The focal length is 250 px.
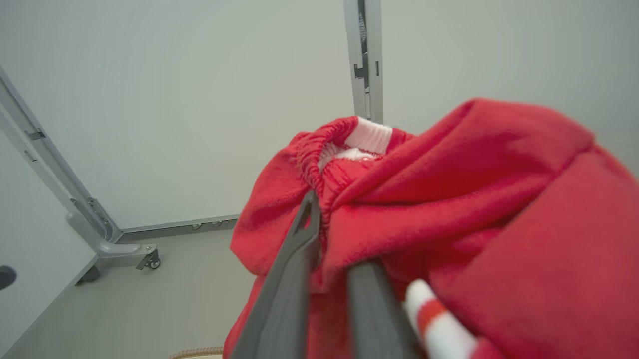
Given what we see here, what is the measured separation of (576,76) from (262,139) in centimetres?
92.6

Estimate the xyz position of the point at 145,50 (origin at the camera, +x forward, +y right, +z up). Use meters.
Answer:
(0.621, -0.466, 0.387)

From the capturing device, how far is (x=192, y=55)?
2.070ft

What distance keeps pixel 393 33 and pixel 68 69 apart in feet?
2.96

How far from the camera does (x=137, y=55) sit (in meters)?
0.63

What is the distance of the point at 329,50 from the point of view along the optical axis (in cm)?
62.9

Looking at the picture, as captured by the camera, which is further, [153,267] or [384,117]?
[153,267]

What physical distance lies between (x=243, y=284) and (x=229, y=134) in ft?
1.55

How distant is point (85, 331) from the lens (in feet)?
2.27

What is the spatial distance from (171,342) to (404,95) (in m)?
0.94

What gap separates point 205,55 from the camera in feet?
2.07

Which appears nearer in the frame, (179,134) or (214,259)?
(179,134)

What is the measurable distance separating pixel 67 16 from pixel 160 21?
0.833 feet

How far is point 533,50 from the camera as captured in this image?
0.61 metres

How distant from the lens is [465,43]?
609 mm

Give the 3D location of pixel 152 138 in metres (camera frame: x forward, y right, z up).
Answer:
(0.758, -0.536, 0.181)

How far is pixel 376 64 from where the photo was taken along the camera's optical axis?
25.36 inches

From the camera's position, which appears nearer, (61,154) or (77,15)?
(77,15)

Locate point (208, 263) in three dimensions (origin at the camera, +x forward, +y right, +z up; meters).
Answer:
(0.857, -0.402, -0.242)

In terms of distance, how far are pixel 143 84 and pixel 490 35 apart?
3.100 feet

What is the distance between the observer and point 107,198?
886 millimetres
